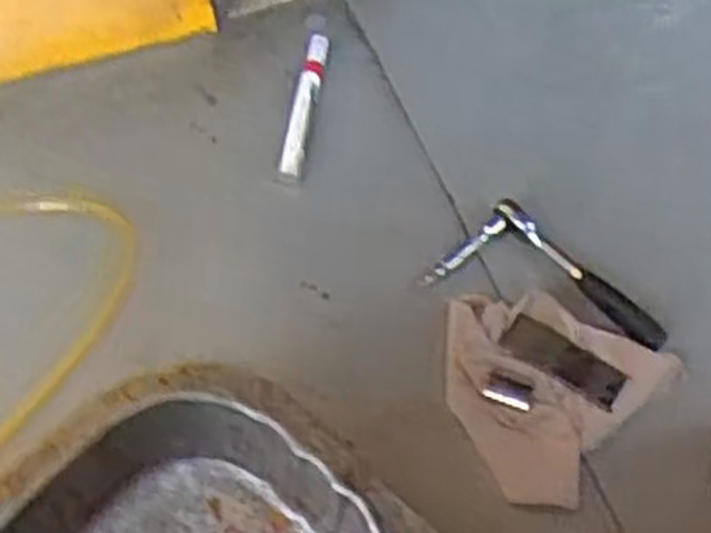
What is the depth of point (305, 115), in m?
0.784
